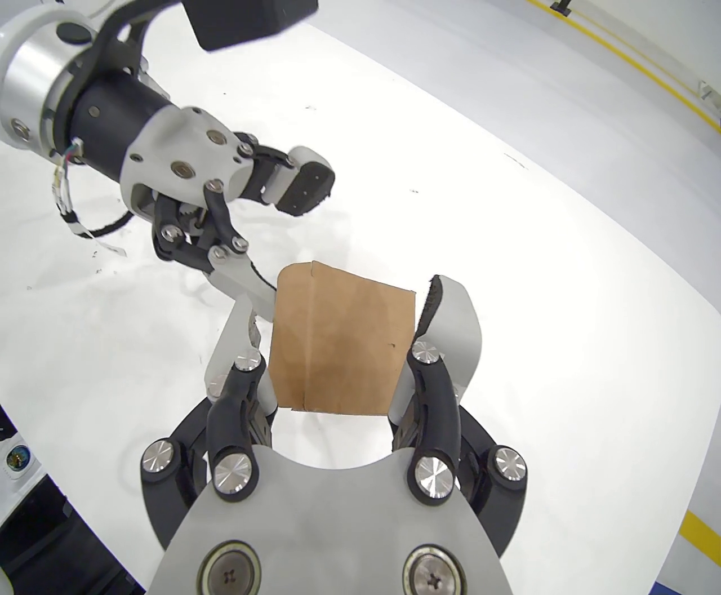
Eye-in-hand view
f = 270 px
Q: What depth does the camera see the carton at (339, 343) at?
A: About 154 millimetres.
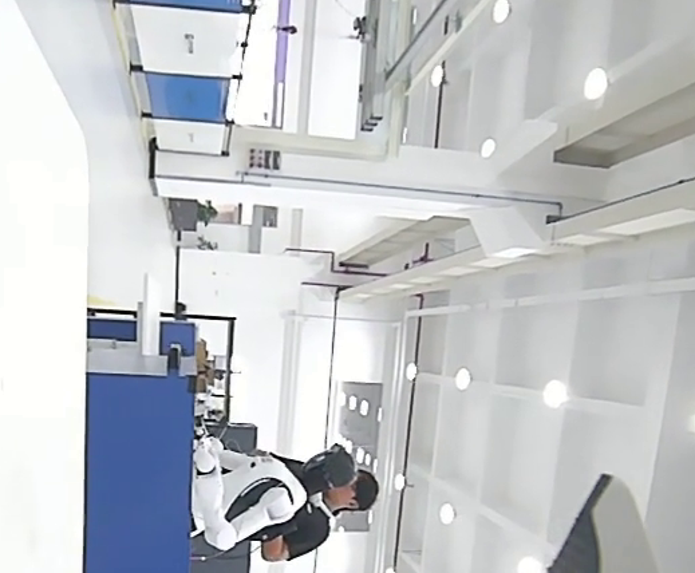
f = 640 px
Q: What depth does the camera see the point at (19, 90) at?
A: About 426 millimetres.
